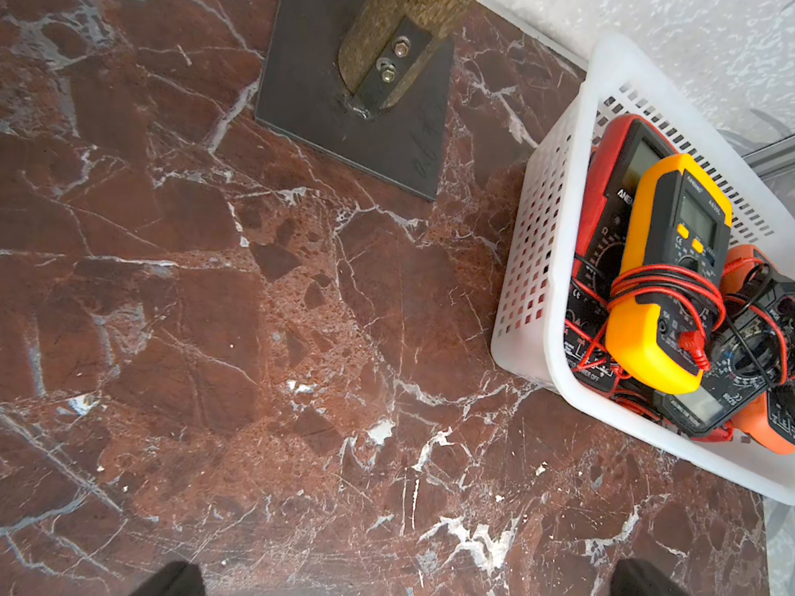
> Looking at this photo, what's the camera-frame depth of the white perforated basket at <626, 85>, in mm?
339 mm
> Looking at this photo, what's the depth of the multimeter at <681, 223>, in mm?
273 mm
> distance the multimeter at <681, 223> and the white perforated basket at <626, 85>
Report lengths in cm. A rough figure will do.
14 cm
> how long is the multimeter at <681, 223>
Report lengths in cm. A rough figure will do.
15 cm
